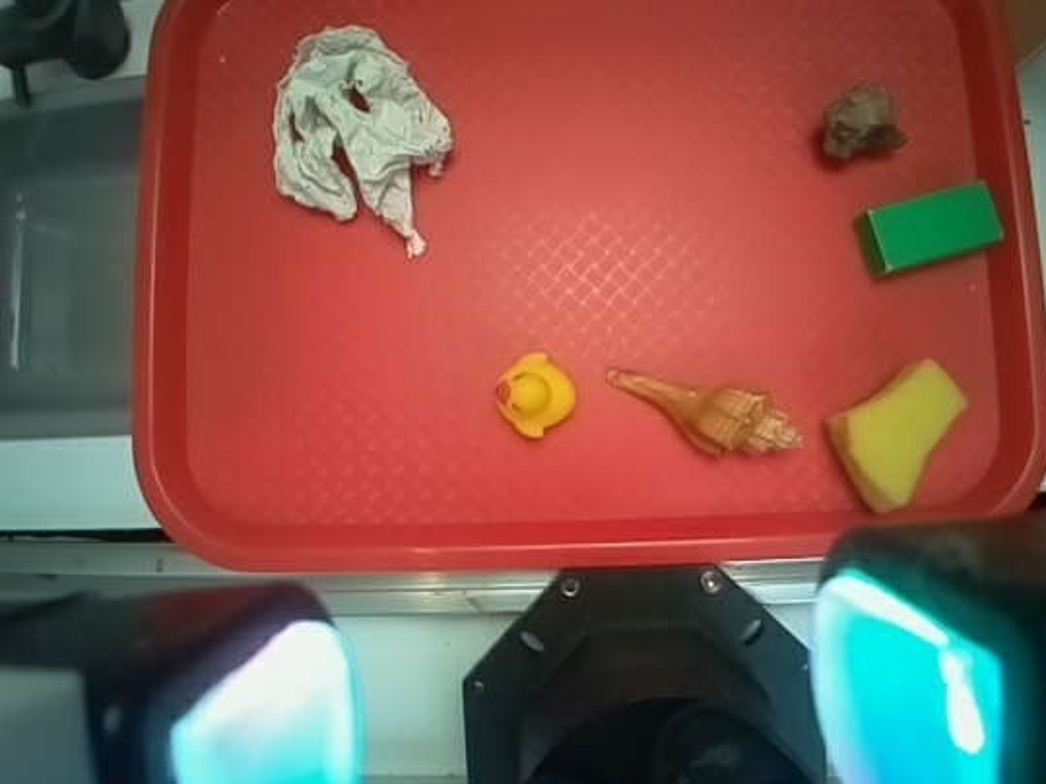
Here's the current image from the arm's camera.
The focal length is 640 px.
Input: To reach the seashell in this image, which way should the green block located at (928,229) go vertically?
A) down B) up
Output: A
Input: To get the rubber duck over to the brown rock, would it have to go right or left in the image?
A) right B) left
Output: A
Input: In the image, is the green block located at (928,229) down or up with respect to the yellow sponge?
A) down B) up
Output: B
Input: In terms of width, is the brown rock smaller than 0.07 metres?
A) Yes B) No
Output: A
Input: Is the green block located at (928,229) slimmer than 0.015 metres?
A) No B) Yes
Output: A
